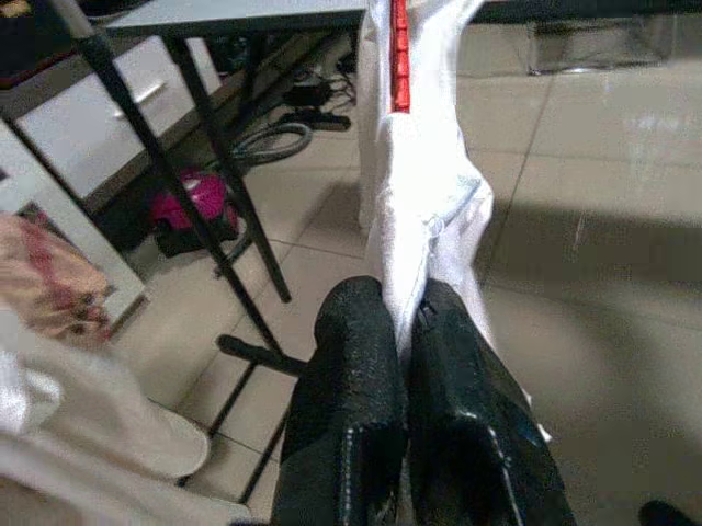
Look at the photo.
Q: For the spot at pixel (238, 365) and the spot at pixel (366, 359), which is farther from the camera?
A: the spot at pixel (238, 365)
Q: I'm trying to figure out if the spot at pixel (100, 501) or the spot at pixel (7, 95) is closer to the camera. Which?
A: the spot at pixel (100, 501)
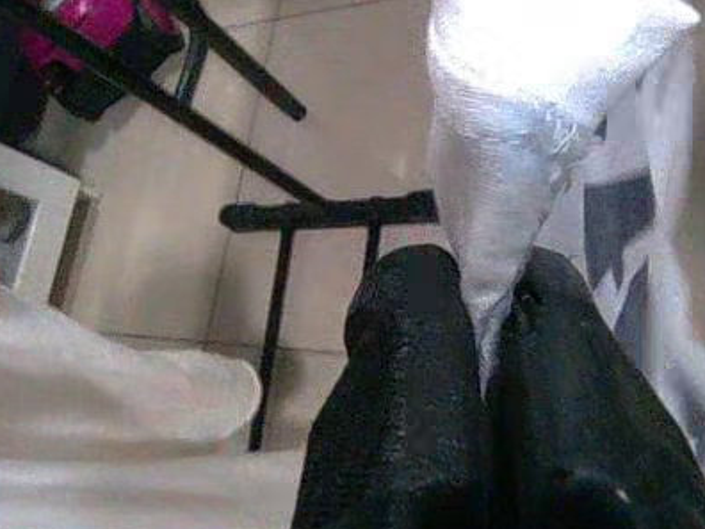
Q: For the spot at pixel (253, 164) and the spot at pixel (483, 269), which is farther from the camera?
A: the spot at pixel (253, 164)
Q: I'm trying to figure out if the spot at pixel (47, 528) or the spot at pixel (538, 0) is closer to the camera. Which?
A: the spot at pixel (538, 0)
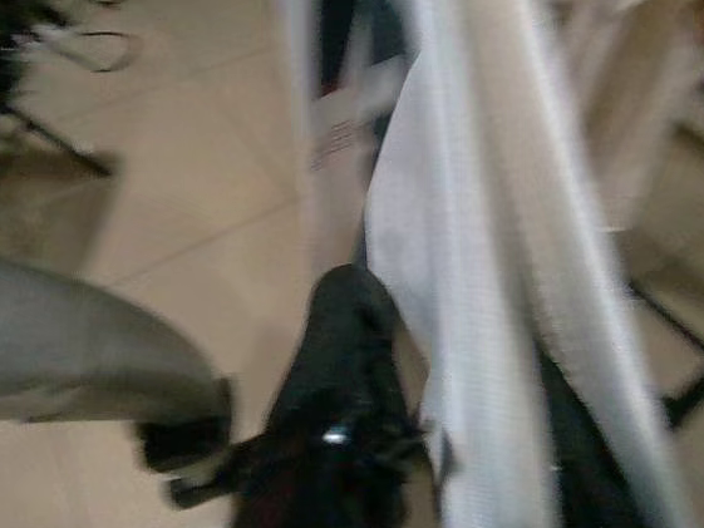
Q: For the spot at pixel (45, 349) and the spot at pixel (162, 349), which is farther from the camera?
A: the spot at pixel (162, 349)
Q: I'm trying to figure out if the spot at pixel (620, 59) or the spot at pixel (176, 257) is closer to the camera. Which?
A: the spot at pixel (620, 59)
